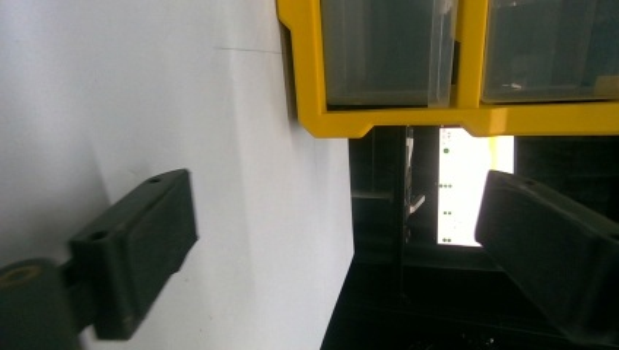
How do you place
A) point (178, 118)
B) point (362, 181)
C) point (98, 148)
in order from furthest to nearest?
point (362, 181) → point (178, 118) → point (98, 148)

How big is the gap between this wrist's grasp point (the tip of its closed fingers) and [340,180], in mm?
273

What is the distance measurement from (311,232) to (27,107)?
0.748 feet

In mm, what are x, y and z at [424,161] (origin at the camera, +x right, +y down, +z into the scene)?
(494, -58, 1361)

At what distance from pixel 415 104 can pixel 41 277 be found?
19.6cm

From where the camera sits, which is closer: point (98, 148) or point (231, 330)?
point (98, 148)

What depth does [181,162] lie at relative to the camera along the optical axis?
123 mm

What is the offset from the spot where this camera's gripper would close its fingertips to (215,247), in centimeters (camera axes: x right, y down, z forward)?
(-5.2, 2.7, 3.3)

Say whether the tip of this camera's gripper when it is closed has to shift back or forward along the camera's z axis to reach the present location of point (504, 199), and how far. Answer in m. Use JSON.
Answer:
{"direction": "back", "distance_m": 0.027}

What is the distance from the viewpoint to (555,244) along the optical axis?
7.0 centimetres

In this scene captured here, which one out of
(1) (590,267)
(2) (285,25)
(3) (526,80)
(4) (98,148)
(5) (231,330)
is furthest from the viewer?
(2) (285,25)

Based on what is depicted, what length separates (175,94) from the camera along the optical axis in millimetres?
118

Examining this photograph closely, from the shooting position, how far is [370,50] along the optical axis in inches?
7.86

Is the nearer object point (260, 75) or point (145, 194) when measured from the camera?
point (145, 194)

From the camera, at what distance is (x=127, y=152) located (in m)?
0.10

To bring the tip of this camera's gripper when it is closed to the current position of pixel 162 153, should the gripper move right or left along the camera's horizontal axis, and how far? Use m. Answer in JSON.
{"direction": "left", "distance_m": 0.061}

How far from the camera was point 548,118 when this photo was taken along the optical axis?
0.580 ft

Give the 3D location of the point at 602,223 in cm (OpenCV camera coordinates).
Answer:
(6.0, 1.0, 6.4)

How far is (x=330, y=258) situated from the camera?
1.133 ft

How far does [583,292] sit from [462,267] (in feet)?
4.77

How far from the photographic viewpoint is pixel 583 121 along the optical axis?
0.567 ft

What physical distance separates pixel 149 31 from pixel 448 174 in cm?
140.8

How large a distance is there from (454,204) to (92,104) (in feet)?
4.78

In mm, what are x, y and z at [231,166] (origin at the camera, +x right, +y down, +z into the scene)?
(-38, -4, 156)

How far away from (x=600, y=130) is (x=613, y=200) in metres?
1.80

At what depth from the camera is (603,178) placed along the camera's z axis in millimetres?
1455

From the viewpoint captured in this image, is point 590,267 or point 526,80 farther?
point 526,80
